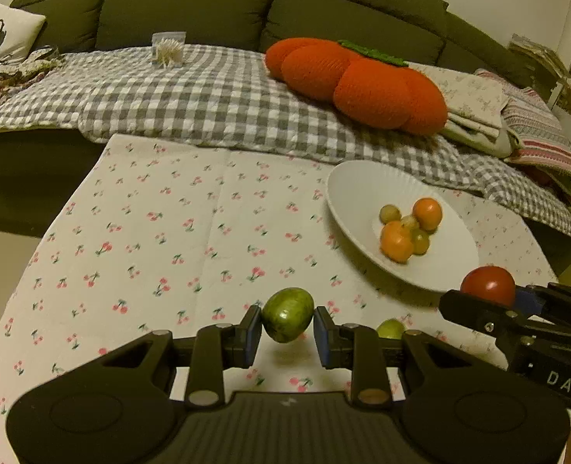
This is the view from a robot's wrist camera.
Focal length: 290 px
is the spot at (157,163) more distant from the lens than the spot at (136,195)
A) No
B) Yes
B

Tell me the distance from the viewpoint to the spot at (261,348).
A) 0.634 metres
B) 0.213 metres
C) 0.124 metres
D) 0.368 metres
B

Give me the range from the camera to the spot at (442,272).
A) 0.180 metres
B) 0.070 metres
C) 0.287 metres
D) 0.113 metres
C

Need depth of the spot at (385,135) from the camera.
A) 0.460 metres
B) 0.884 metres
A

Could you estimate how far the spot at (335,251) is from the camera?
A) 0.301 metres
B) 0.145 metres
A

